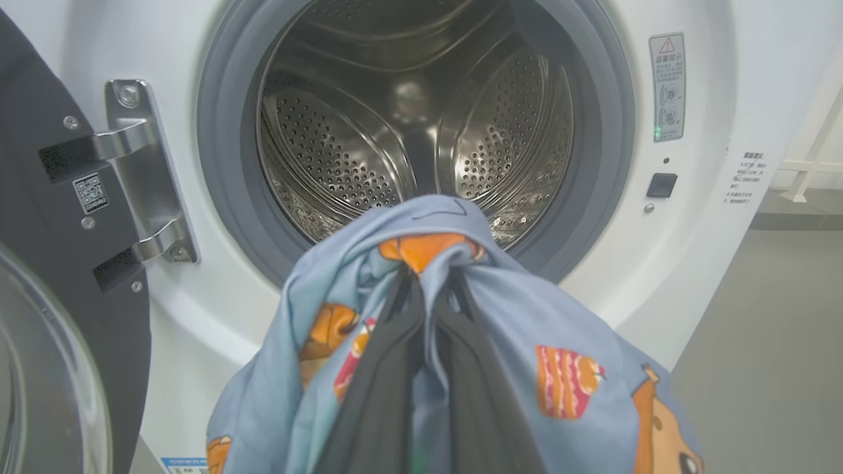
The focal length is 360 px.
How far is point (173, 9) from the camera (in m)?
0.21
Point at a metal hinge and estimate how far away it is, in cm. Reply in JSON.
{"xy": [130, 147], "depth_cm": 22.2}
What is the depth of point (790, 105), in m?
0.27
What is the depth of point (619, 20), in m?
0.24
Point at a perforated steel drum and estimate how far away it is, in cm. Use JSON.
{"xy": [415, 104], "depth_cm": 57.1}
